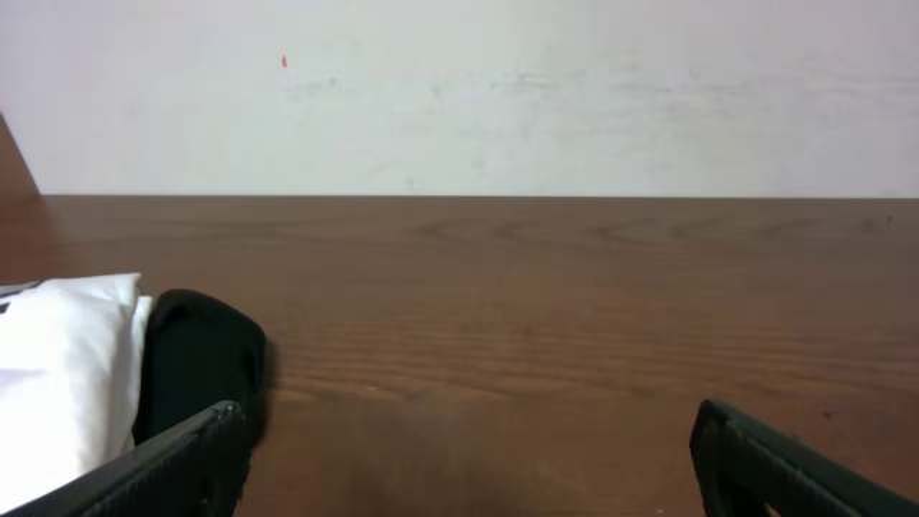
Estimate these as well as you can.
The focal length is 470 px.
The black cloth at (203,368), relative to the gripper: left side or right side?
Left
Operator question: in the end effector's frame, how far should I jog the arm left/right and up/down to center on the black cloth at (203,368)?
0.16 m left and 0.11 m down
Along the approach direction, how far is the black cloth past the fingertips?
Approximately 0.15 m
